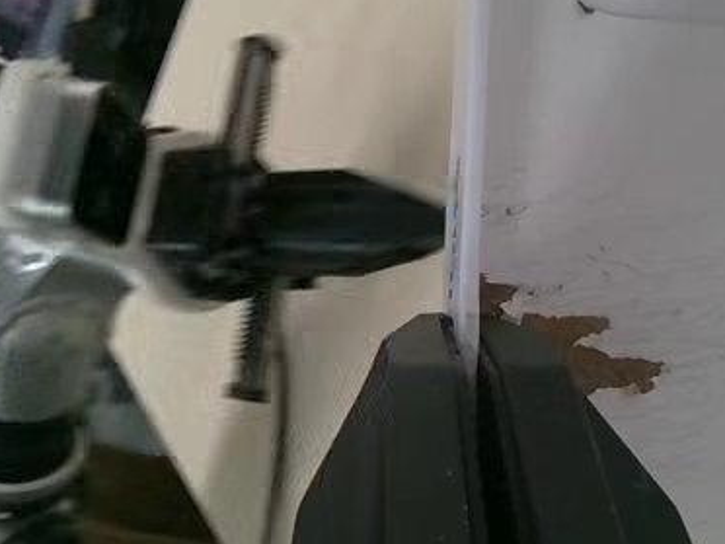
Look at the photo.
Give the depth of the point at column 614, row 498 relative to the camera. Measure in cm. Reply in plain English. The depth is 6.4 centimeters.
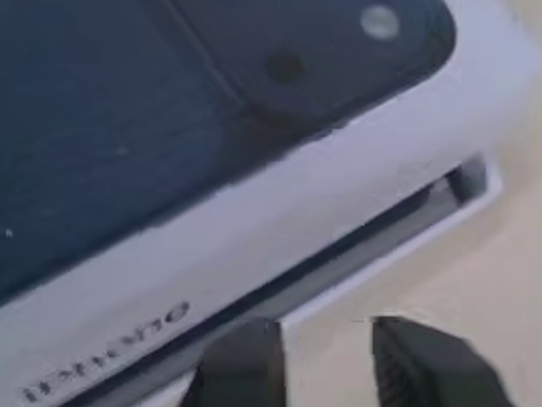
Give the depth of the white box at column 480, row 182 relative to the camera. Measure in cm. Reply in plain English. The depth is 16.3 centimeters.
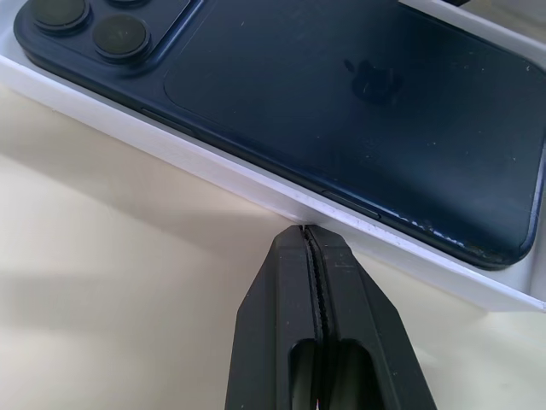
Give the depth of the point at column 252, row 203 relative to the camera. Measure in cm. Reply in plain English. The depth is 10.6 centimeters.
